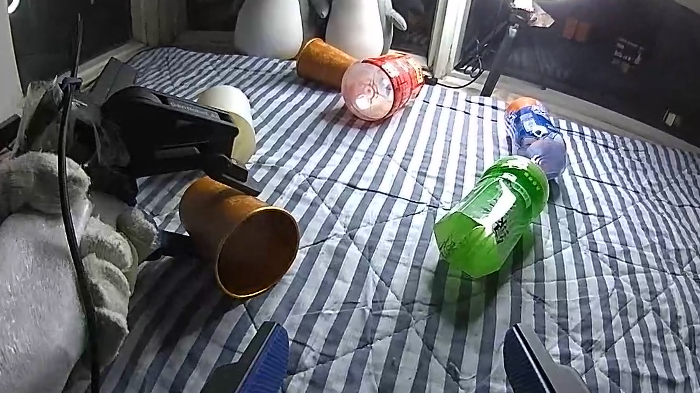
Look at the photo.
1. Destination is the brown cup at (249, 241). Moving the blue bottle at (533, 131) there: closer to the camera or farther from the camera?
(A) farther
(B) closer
B
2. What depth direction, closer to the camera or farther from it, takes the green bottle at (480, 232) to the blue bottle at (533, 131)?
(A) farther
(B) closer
A
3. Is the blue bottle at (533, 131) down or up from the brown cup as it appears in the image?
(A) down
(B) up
B
